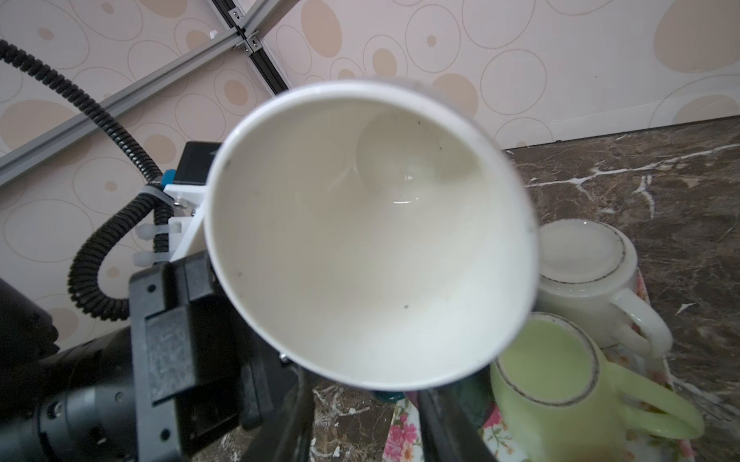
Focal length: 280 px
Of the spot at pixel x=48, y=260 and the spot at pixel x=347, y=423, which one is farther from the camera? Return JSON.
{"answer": "spot at pixel x=48, y=260"}

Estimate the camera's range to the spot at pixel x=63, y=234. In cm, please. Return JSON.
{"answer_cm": 48.5}

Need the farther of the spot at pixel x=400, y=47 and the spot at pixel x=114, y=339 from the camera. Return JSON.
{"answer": "spot at pixel x=400, y=47"}

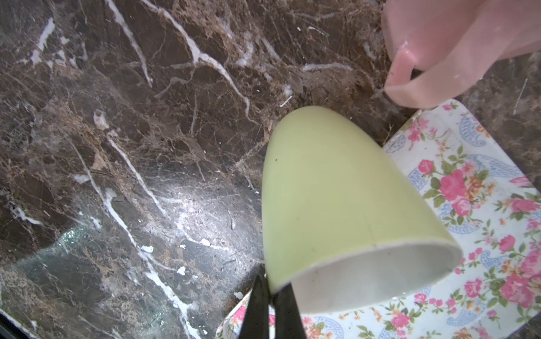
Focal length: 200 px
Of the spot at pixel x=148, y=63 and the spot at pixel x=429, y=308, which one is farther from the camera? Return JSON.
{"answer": "spot at pixel x=429, y=308"}

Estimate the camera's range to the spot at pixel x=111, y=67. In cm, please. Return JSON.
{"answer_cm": 17.1}

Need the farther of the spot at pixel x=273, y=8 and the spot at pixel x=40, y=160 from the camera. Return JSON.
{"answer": "spot at pixel x=40, y=160"}

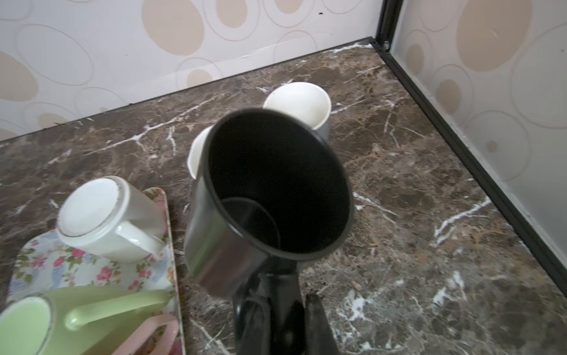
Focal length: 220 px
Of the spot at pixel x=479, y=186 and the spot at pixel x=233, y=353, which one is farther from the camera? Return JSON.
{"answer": "spot at pixel x=479, y=186"}

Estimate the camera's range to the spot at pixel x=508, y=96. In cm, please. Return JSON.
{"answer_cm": 29.8}

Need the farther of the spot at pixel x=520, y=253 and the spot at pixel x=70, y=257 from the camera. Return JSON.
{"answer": "spot at pixel x=70, y=257"}

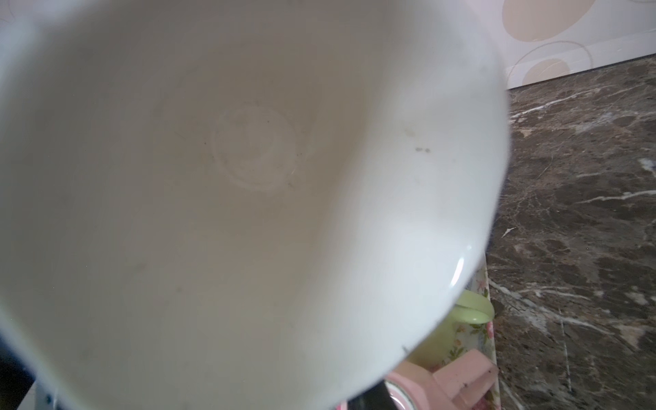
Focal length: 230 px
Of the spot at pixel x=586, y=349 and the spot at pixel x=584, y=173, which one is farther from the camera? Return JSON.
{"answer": "spot at pixel x=584, y=173"}

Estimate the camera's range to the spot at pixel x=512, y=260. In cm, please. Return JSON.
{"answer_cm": 24.4}

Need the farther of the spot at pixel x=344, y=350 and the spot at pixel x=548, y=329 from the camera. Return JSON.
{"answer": "spot at pixel x=548, y=329"}

